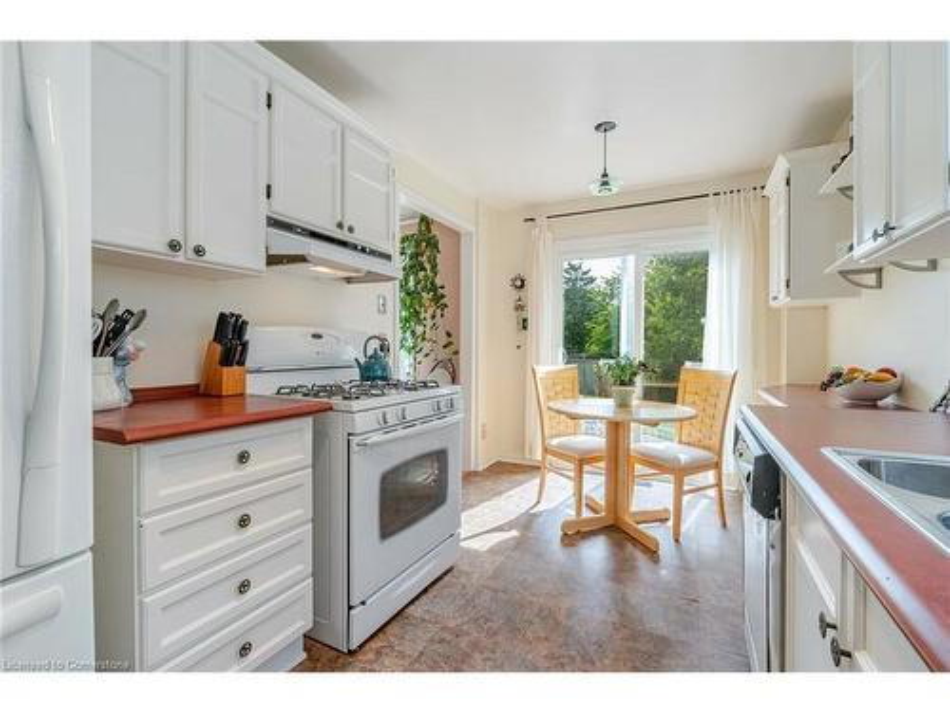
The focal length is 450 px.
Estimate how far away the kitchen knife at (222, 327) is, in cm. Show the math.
Opposite edges: (224, 312), (220, 343)
Real size parallel to the image plane ~ 12.9 cm
Size in the image = sqrt((224 - 220)**2 + (343 - 312)**2) = 31 px
Depth = focal length * real size / size in the image = 450 * 12.9 / 31 = 187.3 cm
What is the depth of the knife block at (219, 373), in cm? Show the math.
Opposite edges: (214, 341), (214, 396)
Real size parallel to the image plane ~ 21.9 cm
Size in the image = 396 - 341 = 55 px
Depth = focal length * real size / size in the image = 450 * 21.9 / 55 = 179.2 cm
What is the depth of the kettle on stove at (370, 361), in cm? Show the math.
Opposite edges: (372, 334), (372, 382)
Real size parallel to the image plane ~ 25.6 cm
Size in the image = 382 - 334 = 48 px
Depth = focal length * real size / size in the image = 450 * 25.6 / 48 = 240.0 cm
